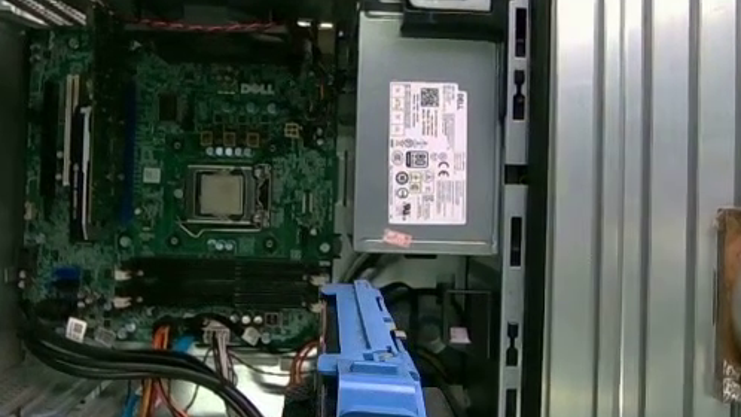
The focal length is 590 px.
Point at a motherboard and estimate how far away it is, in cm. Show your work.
Position in the image: (183, 148)
Endpoints: (28, 179), (337, 191)
Span in pixels = sqrt((337 - 28)^2 + (191 - 179)^2) = 309 px
Physical span ≈ 24.3 cm
Depth = focal length * physical span / span in pixels = 590 * 24.3 / 309 = 46.4 cm
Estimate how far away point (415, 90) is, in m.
0.323
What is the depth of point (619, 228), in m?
0.483
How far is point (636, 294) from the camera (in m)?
0.483
